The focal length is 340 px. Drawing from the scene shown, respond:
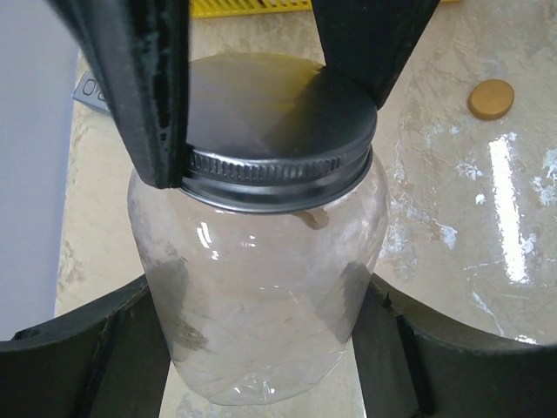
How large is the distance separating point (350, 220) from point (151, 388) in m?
0.086

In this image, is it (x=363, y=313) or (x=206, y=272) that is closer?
(x=206, y=272)

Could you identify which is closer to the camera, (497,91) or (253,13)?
(497,91)

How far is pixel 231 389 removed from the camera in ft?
0.412

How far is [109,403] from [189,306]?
1.22 inches

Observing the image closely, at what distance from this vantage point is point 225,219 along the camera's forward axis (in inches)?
2.70

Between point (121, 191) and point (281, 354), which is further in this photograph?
point (121, 191)

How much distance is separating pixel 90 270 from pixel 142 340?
474 mm

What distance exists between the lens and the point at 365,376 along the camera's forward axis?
11.2cm

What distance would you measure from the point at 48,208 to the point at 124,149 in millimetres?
157

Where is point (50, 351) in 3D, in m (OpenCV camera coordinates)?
(-0.043, 0.026, 0.062)

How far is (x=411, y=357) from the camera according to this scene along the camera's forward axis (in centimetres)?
7.3

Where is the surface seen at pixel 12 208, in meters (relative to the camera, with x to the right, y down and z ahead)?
(-0.393, -0.005, 0.485)

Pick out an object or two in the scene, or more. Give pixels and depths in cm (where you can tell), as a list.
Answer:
- clear bottle (262,288)
- brownish-orange cap (492,97): 33.8 cm
- silver-grey cap (271,122): 6.9 cm
- grey bar (88,87): 51.2 cm

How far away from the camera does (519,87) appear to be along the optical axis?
34.0 cm

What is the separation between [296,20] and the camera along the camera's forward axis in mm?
444

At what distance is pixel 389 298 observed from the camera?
0.099 metres

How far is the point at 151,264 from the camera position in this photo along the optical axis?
0.266 feet
